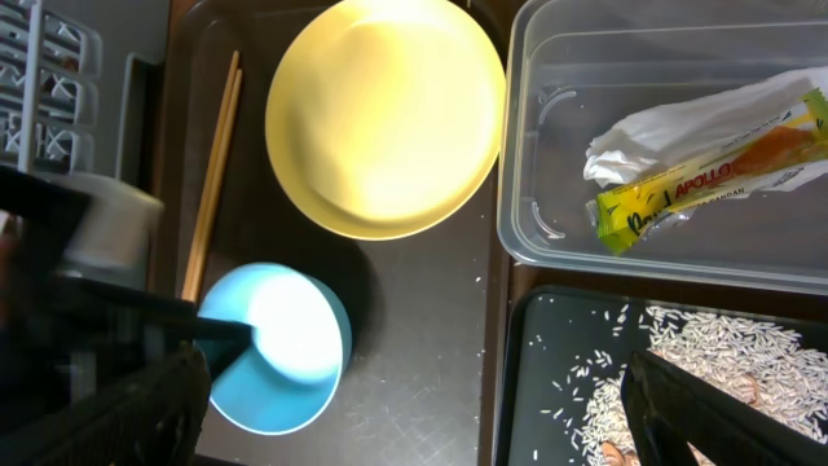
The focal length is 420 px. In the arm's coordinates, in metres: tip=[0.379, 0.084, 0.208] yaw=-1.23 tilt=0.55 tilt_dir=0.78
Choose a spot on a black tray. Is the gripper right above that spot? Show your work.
Black tray: at (573, 330)
Spot straight below the gripper: (486, 298)
Offset right in the picture ≈ 0.059 m
Offset up in the picture ≈ -0.020 m
Picture right, in the arm's axes = (cos(yaw), sin(yaw)) = (cos(-1.23), sin(-1.23)) = (0.334, -0.942)
Picture up, in the arm's axes = (-sin(yaw), cos(yaw)) = (0.942, 0.334)
Move = offset right * picture right + offset up * picture up = 0.059 * (0.334, -0.942) + (-0.020) * (0.942, 0.334) = (0.001, -0.062) m
New position = tip + move = (0.379, 0.084) + (0.001, -0.062) = (0.380, 0.022) m
Distance to move = sqrt(0.001^2 + (-0.062)^2) = 0.062 m
Lined up (within 0.02 m)? 0.062 >= 0.02, so no
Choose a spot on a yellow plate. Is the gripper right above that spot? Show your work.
Yellow plate: at (383, 115)
Spot straight below the gripper: (486, 298)
Offset right in the picture ≈ -0.077 m
Offset up in the picture ≈ 0.139 m
Picture right, in the arm's axes = (cos(yaw), sin(yaw)) = (cos(-1.23), sin(-1.23)) = (0.334, -0.942)
Picture up, in the arm's axes = (-sin(yaw), cos(yaw)) = (0.942, 0.334)
Move = offset right * picture right + offset up * picture up = -0.077 * (0.334, -0.942) + 0.139 * (0.942, 0.334) = (0.105, 0.119) m
New position = tip + move = (0.379, 0.084) + (0.105, 0.119) = (0.484, 0.203) m
Distance to move = sqrt(0.105^2 + 0.119^2) = 0.159 m
Lined up (within 0.02 m)? 0.159 >= 0.02, so no
